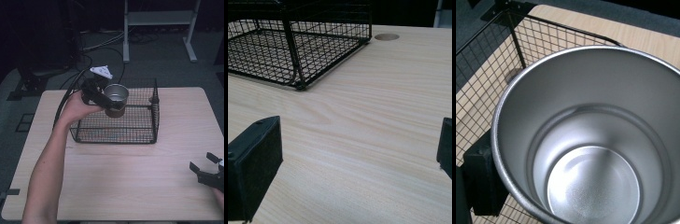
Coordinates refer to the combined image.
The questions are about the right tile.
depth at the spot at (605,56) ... 3.2 in
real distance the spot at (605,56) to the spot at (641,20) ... 71.0 in
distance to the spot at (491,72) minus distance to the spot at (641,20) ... -46.5 in
